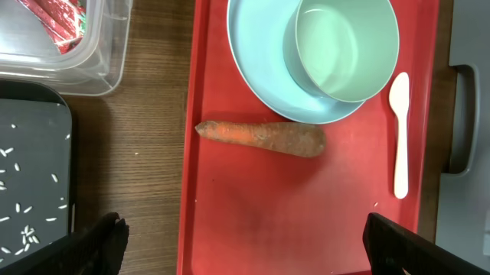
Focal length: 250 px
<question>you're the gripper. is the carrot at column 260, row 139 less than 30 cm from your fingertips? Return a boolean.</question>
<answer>true</answer>
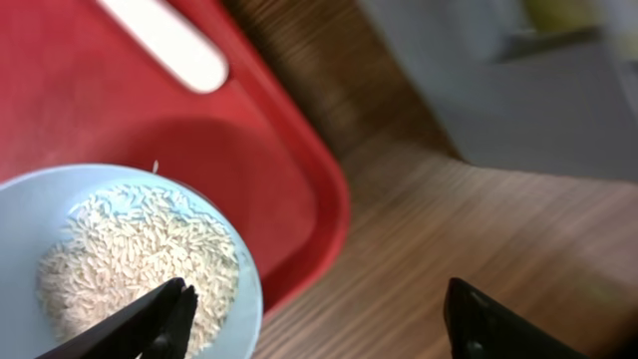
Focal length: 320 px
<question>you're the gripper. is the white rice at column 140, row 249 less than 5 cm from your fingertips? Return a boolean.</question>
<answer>false</answer>
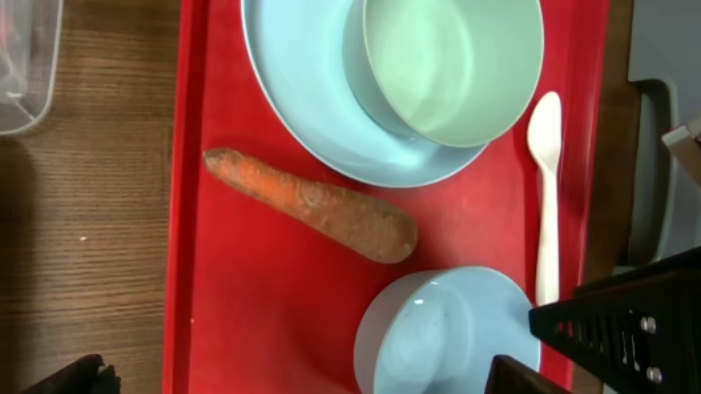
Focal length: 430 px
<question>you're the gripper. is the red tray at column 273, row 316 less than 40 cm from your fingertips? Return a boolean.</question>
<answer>true</answer>
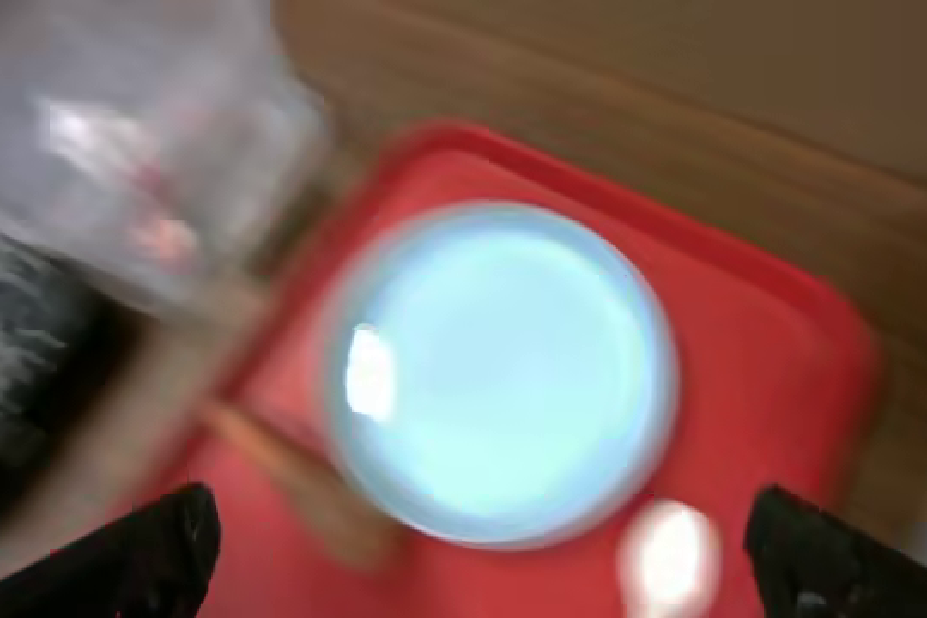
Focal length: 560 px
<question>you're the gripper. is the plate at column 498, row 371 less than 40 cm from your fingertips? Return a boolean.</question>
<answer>true</answer>
